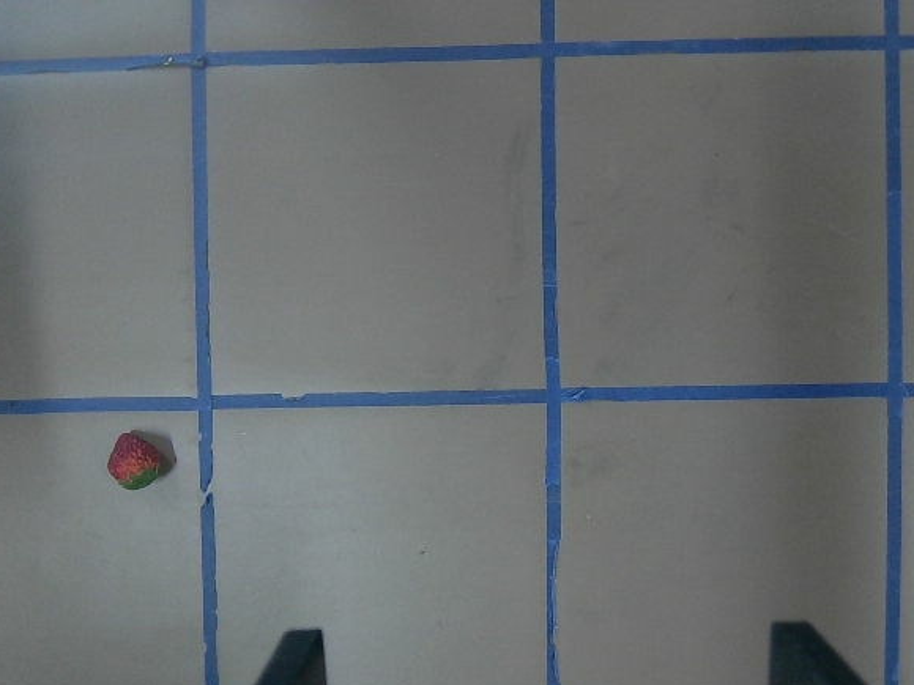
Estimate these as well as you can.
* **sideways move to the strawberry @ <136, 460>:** left 24.9 centimeters
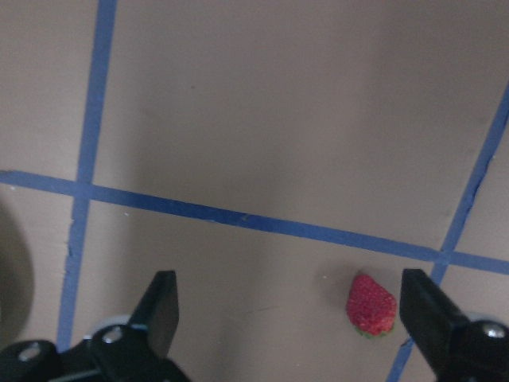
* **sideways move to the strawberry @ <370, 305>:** right 5.5 centimeters
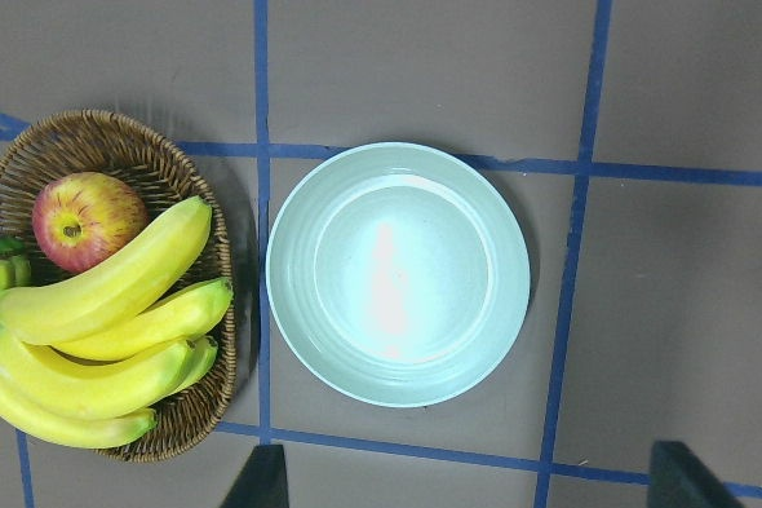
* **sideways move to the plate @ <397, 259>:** left 3.8 centimeters
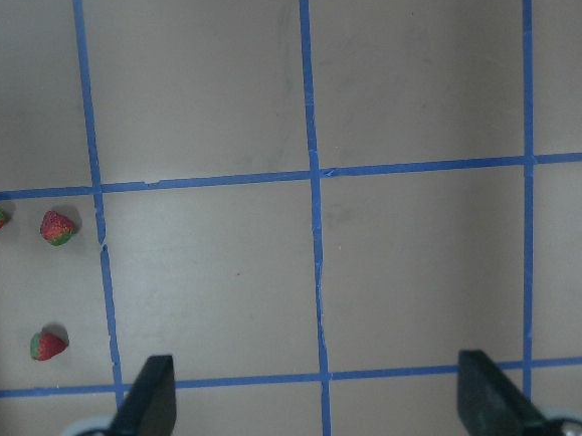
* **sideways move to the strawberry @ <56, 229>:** left 25.2 centimeters
